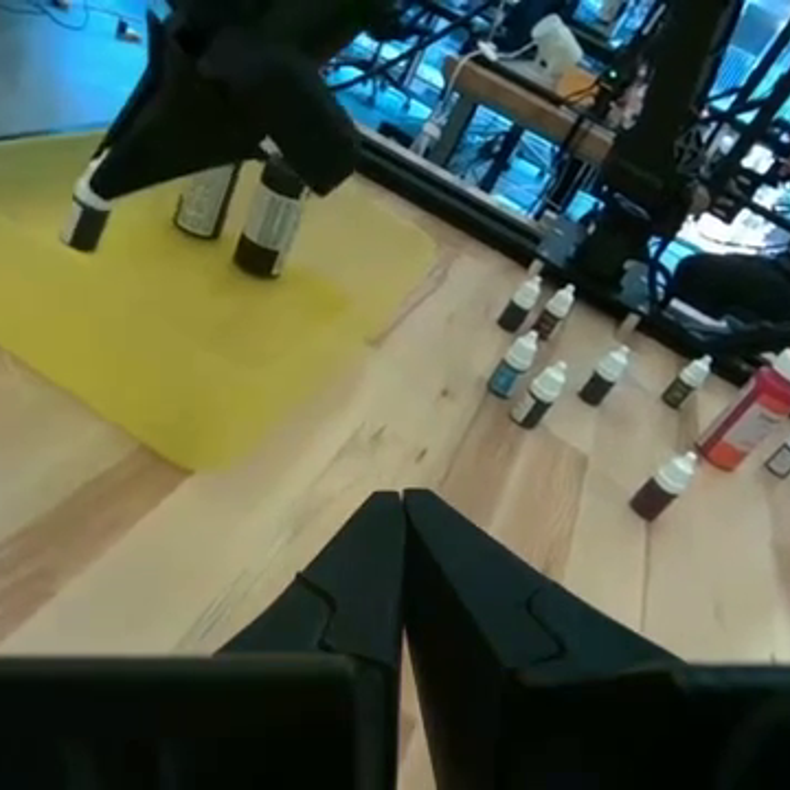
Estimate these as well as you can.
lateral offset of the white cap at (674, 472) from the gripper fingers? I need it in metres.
Right: 0.188m
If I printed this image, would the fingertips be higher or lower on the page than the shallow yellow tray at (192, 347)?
Lower
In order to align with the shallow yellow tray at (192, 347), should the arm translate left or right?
Left
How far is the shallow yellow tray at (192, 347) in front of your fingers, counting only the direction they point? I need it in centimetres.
~17.9cm
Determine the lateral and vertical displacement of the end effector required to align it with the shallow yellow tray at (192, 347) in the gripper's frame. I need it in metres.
Left: 0.070m and down: 0.021m
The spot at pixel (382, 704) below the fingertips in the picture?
Yes
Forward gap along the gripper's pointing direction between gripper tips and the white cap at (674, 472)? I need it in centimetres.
~28.6cm
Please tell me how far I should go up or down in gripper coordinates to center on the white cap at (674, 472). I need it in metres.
Down: 0.128m
